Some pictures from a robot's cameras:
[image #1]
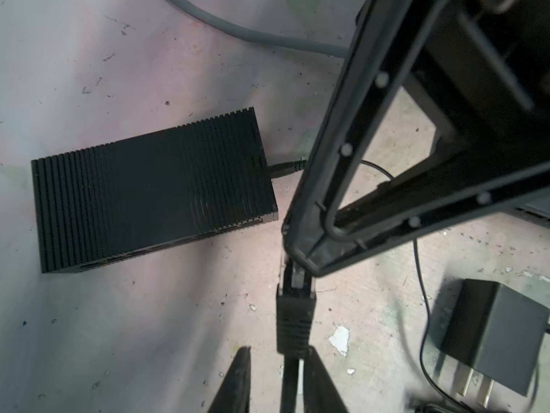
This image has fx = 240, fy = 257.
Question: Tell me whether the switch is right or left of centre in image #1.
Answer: left

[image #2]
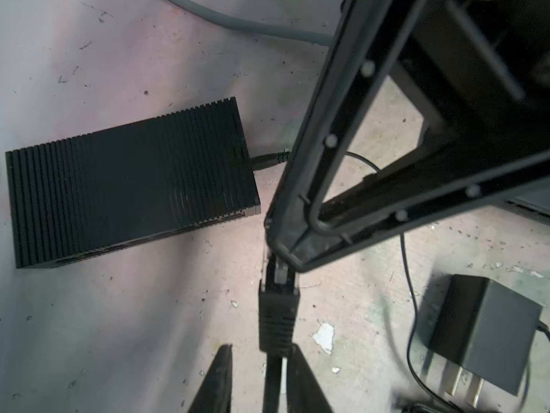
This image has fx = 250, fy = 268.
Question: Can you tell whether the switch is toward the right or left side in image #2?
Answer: left

